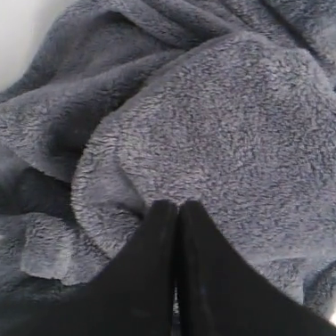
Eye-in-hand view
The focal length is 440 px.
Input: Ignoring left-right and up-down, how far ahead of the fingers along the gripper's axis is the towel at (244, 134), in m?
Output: It's 0.091 m.
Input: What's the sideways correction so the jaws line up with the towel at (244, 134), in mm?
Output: My estimate is 33 mm to the right.
